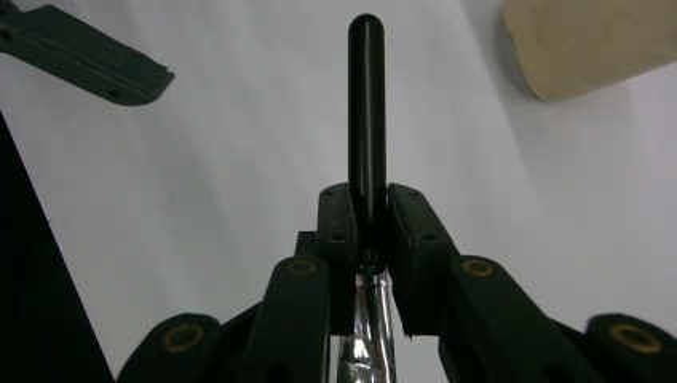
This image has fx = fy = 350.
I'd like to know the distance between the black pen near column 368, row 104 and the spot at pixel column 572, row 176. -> 22 cm
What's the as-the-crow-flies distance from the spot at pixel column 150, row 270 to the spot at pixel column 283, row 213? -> 9 cm
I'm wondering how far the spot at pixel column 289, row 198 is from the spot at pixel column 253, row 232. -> 3 cm
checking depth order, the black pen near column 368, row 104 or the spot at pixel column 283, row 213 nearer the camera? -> The black pen near column 368, row 104
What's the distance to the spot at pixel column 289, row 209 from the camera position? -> 22 cm
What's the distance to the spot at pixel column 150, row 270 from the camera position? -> 21 cm
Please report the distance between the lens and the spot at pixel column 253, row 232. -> 22 cm
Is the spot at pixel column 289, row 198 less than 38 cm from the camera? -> Yes
